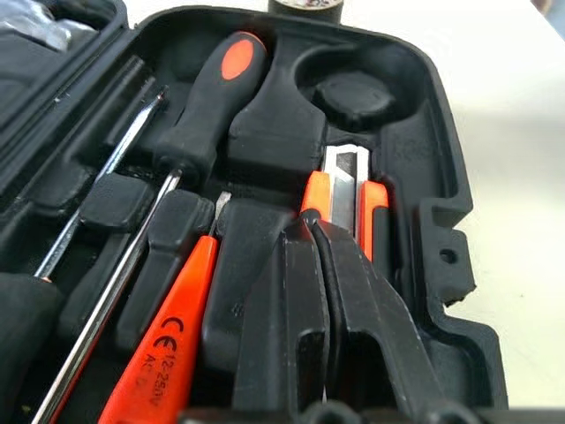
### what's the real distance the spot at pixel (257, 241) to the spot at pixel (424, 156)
distance from the spot at pixel (257, 241) to the spot at pixel (424, 156) is roughly 0.072 meters

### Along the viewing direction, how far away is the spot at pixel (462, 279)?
The distance between the lens and the spot at pixel (462, 279) is 0.096 meters.

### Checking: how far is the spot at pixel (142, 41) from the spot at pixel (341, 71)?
distance from the spot at pixel (142, 41) to the spot at pixel (341, 71) is roughly 0.092 meters

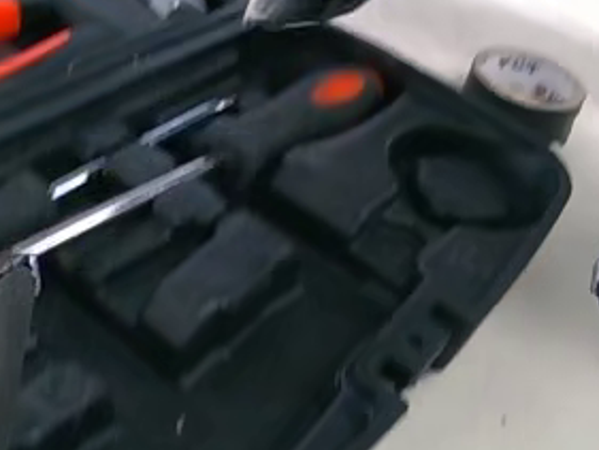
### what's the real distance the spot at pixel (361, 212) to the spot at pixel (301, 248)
distance from the spot at pixel (361, 212) to the spot at pixel (301, 248) is roughly 0.022 meters

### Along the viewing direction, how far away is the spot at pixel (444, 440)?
The distance between the lens and the spot at pixel (444, 440) is 0.225 meters.

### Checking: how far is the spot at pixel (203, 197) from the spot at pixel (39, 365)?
distance from the spot at pixel (203, 197) to the spot at pixel (39, 365) is roughly 0.072 meters

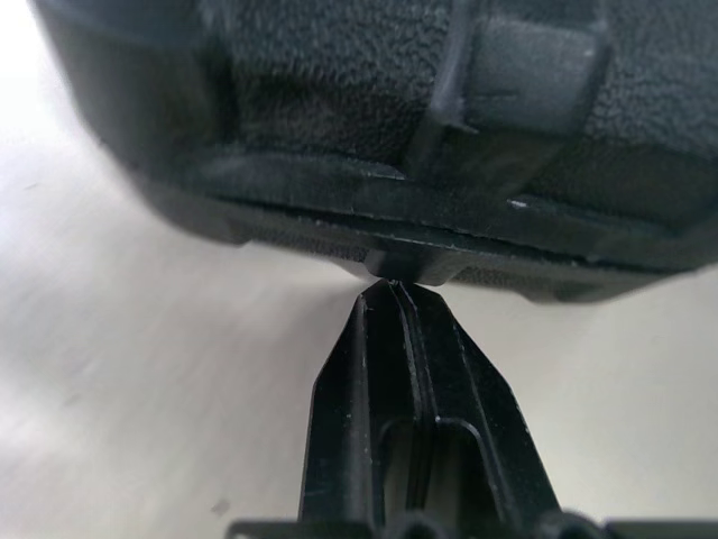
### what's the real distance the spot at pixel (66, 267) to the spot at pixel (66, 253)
distance from the spot at pixel (66, 267) to the spot at pixel (66, 253) is roughly 0.003 meters

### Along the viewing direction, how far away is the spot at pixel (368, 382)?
The distance between the lens and the spot at pixel (368, 382) is 0.063 meters.

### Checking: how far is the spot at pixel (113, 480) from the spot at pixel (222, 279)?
distance from the spot at pixel (113, 480) to the spot at pixel (222, 279) is roughly 0.048 meters

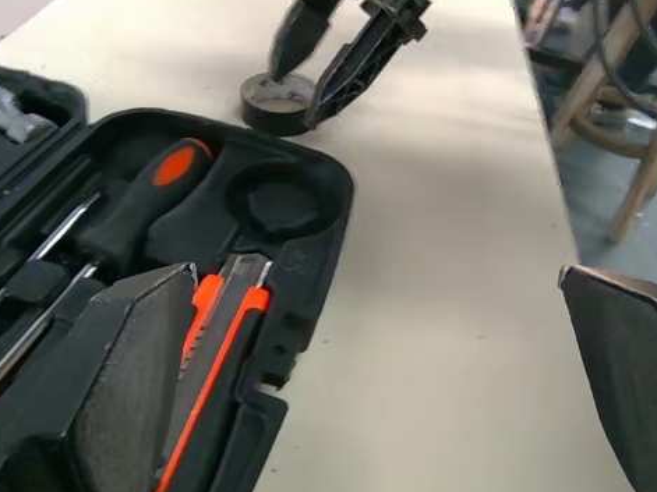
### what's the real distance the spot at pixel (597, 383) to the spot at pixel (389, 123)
distance from the spot at pixel (597, 383) to the spot at pixel (389, 123) is roughly 0.268 meters

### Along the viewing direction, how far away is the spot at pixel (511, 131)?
The distance between the lens and the spot at pixel (511, 131) is 0.351 meters.

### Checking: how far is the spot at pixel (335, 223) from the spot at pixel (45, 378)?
distance from the spot at pixel (335, 223) to the spot at pixel (45, 378) is roughly 0.196 meters

